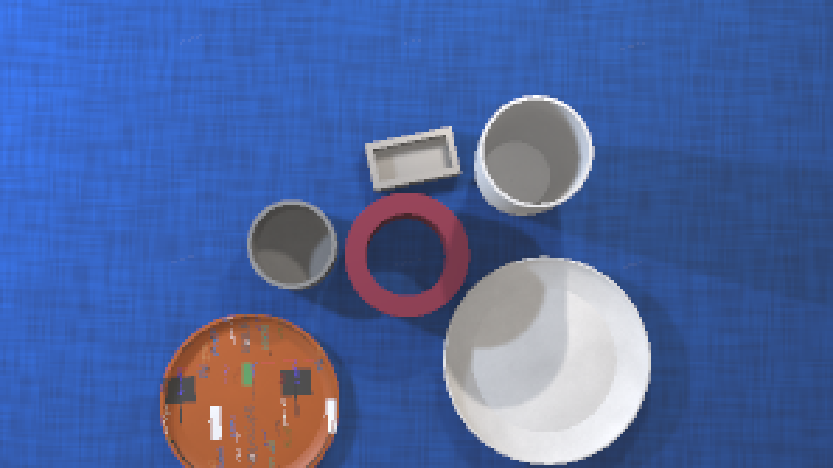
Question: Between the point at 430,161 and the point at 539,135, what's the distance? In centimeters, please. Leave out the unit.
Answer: 10.6

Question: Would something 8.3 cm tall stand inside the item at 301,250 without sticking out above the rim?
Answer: No

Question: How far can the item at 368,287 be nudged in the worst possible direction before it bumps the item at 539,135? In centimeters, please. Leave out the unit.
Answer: 3.2

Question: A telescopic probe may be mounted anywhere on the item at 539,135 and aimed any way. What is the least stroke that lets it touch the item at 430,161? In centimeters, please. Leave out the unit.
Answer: 1.4

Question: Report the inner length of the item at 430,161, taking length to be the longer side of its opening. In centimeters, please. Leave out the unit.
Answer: 7.1

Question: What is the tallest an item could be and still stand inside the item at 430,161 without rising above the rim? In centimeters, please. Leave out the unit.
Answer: 1.3

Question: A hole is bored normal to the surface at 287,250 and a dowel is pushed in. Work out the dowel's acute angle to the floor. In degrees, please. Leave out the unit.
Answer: 90

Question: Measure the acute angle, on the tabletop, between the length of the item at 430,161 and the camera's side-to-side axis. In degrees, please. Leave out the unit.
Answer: 12

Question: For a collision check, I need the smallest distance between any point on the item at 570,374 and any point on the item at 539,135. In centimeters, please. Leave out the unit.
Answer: 4.2

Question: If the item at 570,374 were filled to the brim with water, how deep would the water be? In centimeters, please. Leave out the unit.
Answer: 1.5

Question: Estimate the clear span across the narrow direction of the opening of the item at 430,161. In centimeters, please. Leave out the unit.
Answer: 3.2

